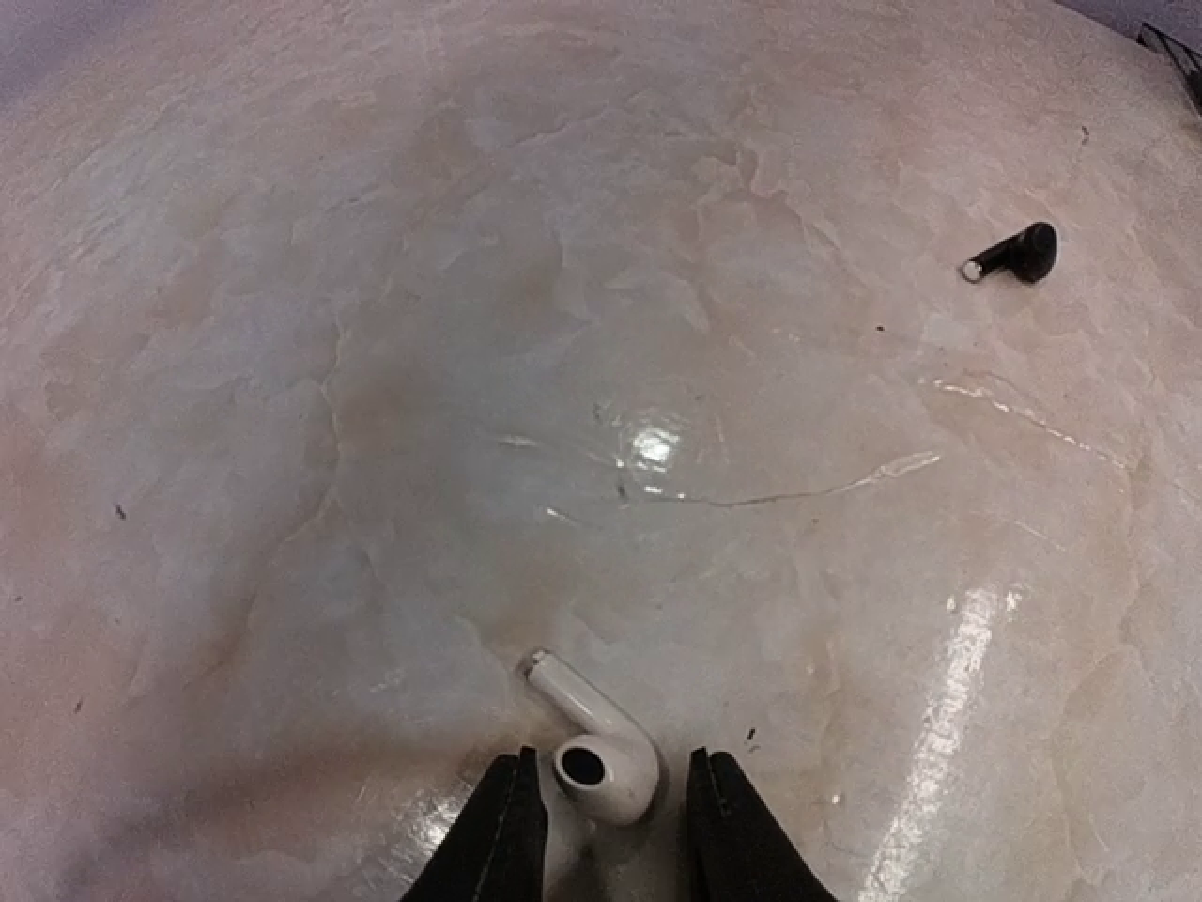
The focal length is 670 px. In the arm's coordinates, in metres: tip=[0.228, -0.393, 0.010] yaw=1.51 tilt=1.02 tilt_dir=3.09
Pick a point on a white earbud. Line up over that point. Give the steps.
White earbud: at (598, 743)
Where the gripper would land: (611, 780)
Error right in the picture ~ -0.002 m
Error up in the picture ~ 0.006 m
Picture right, in the arm's axes = (cos(yaw), sin(yaw)) = (cos(1.51), sin(1.51)) = (0.061, 0.998)
Picture up, in the arm's axes = (-sin(yaw), cos(yaw)) = (-0.998, 0.061)
Move = error right * picture right + error up * picture up = -0.002 * (0.061, 0.998) + 0.006 * (-0.998, 0.061) = (-0.006, -0.002) m
Goal = tip + move = (0.228, -0.393) + (-0.006, -0.002) = (0.222, -0.395) m
Length of the move = sqrt((-0.006)**2 + (-0.002)**2) = 0.006 m
Lined up before moving (within 0.02 m)? 0.006 < 0.02, so yes
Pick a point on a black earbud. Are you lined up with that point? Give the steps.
Black earbud: at (1015, 250)
Where the gripper would land: (611, 780)
Error right in the picture ~ 0.115 m
Error up in the picture ~ 0.120 m
Picture right, in the arm's axes = (cos(yaw), sin(yaw)) = (cos(1.51), sin(1.51)) = (0.061, 0.998)
Picture up, in the arm's axes = (-sin(yaw), cos(yaw)) = (-0.998, 0.061)
Move = error right * picture right + error up * picture up = 0.115 * (0.061, 0.998) + 0.120 * (-0.998, 0.061) = (-0.113, 0.122) m
Goal = tip + move = (0.228, -0.393) + (-0.113, 0.122) = (0.115, -0.271) m
Length of the move = sqrt((-0.113)**2 + 0.122**2) = 0.166 m
Lined up (within 0.02 m)? 0.166 >= 0.02, so no
